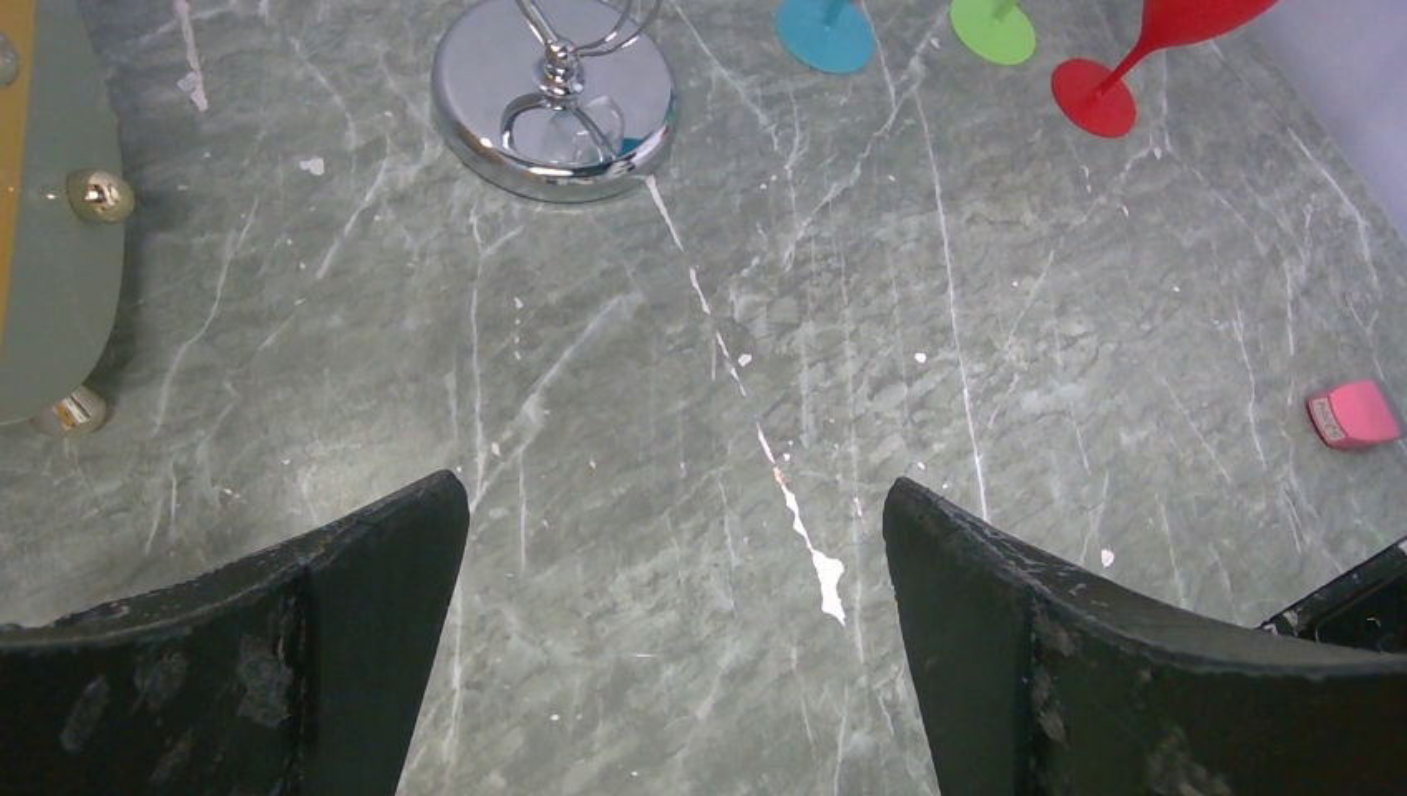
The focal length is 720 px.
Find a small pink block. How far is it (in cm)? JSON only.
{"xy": [1351, 410], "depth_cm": 47.9}
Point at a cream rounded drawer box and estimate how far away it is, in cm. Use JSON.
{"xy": [65, 194], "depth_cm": 28.7}
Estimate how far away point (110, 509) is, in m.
0.312
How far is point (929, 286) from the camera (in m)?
0.456
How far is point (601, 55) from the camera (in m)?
0.429
